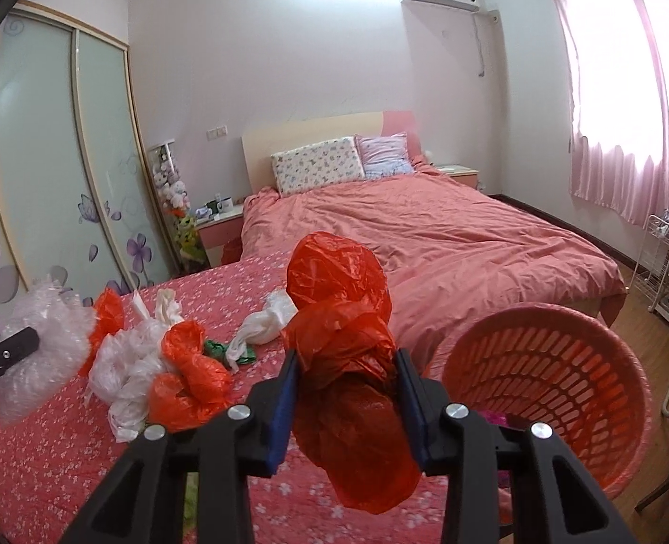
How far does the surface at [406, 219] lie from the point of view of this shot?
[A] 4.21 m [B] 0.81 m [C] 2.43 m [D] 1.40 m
D
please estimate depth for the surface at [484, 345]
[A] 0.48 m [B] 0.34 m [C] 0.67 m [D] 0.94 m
B
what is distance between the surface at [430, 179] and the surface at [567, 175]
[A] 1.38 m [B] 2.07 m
A
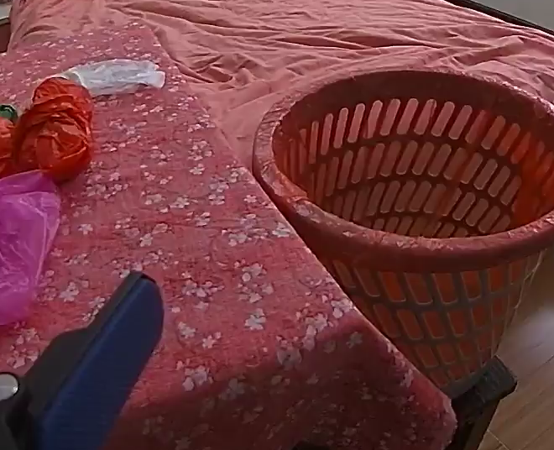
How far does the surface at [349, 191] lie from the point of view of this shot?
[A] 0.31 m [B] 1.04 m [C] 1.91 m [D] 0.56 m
D
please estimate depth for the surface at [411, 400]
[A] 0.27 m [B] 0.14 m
A
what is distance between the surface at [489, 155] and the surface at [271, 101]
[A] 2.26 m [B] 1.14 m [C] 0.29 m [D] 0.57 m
D
